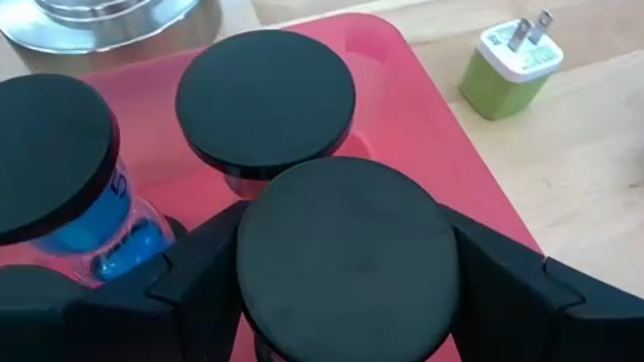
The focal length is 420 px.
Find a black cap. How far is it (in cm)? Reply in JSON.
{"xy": [264, 104], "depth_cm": 10.0}
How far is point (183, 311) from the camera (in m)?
0.061
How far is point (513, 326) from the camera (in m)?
0.068
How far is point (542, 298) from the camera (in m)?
0.061
